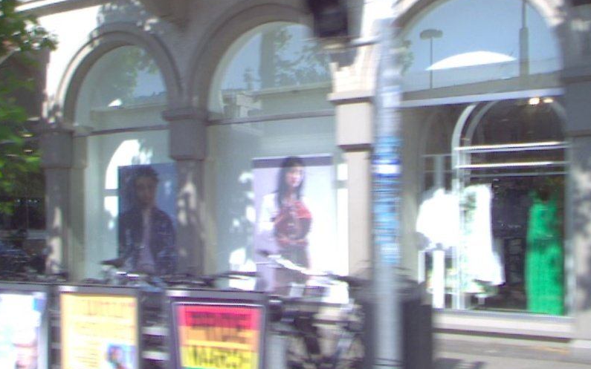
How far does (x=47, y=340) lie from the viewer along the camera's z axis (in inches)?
180

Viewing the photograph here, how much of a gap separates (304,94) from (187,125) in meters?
1.64

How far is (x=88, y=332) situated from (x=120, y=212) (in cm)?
692

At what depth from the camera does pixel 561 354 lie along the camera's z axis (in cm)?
749

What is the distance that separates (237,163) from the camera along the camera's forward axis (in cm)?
1049

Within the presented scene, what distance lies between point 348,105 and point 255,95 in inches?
80.4

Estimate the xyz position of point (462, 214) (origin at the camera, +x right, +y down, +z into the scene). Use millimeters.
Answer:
(2029, 368, 9059)

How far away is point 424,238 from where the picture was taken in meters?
9.82

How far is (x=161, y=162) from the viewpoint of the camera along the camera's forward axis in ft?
36.7

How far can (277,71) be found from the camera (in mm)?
9704

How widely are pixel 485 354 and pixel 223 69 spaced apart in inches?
193

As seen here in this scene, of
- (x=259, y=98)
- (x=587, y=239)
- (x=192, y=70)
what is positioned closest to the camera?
(x=587, y=239)

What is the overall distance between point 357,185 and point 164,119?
2893 mm

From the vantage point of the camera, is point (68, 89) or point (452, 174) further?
point (68, 89)

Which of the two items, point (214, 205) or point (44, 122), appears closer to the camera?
point (214, 205)

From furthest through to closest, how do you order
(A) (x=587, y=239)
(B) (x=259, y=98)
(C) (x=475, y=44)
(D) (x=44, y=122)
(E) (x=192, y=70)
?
(D) (x=44, y=122)
(B) (x=259, y=98)
(E) (x=192, y=70)
(C) (x=475, y=44)
(A) (x=587, y=239)

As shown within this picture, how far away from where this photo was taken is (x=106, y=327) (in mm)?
4337

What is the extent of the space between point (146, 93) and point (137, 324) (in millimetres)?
7057

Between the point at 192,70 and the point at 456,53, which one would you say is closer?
the point at 456,53

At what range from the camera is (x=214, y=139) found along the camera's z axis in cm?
1004

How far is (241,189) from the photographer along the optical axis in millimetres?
10454

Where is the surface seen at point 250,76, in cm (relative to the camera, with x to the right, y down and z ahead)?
(-62, -141, 996)

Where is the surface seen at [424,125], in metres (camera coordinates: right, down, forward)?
(1.77, -0.77, 10.18)
